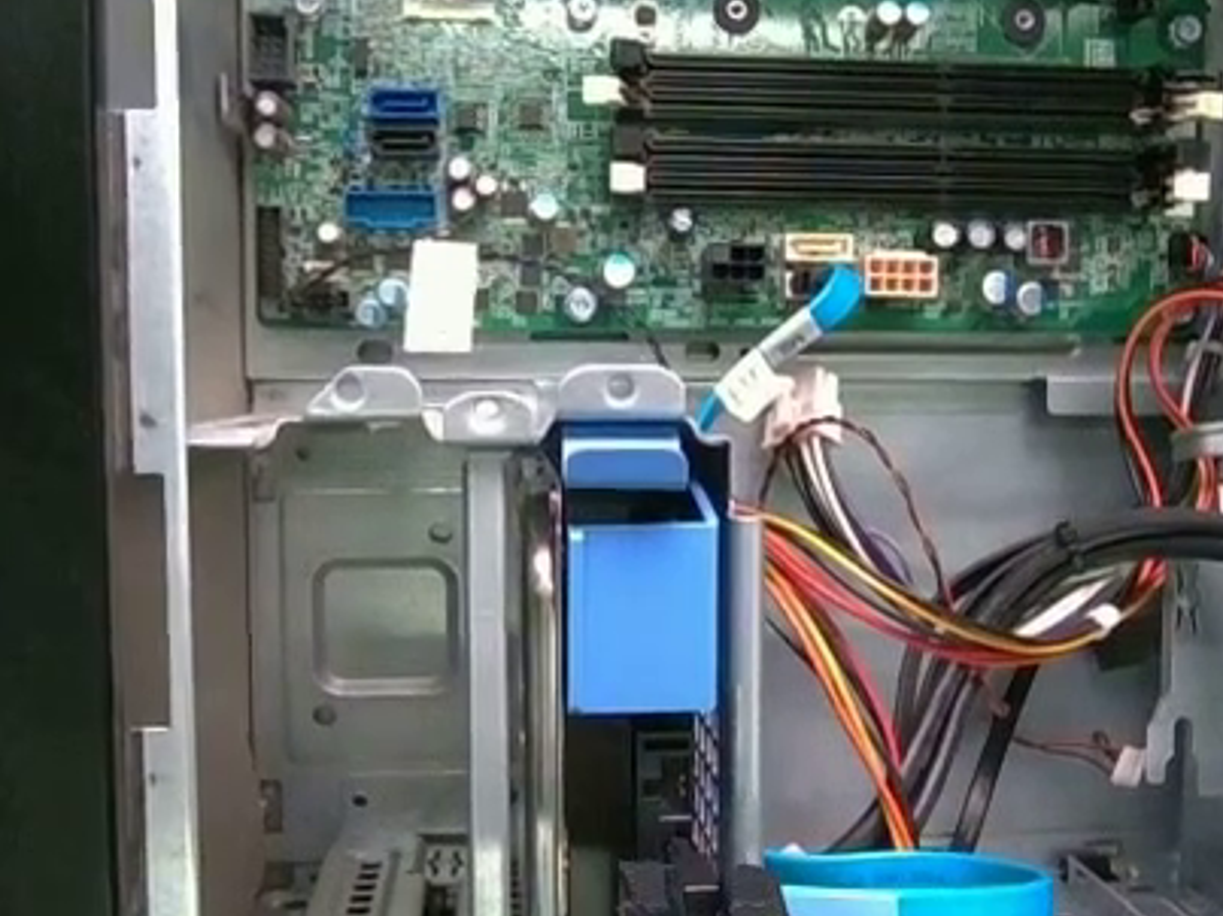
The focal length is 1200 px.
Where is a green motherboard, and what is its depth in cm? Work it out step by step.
Location: (632, 7)
Opposite edges: (253, 24), (1203, 24)
Span in the image = 1203 − 253 = 950 px
Real span ≈ 24.2 cm
Distance from the camera = focal length × real span ÷ span in the image = 1200 × 24.2 ÷ 950 = 30.6 cm
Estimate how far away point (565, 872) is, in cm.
17.3
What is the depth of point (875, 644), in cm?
32.5
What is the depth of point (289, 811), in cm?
31.6
